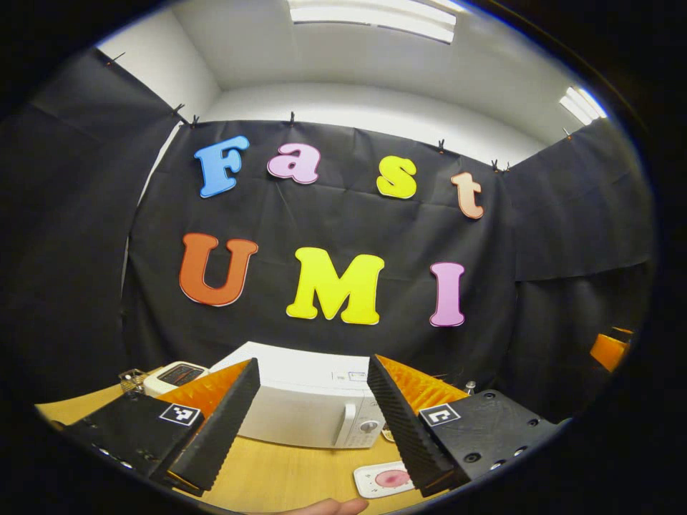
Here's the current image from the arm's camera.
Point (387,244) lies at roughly 89.8cm from the camera.
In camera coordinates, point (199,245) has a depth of 74.6cm.
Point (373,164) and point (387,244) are 43.8cm apart.
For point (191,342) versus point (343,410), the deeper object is point (191,342).
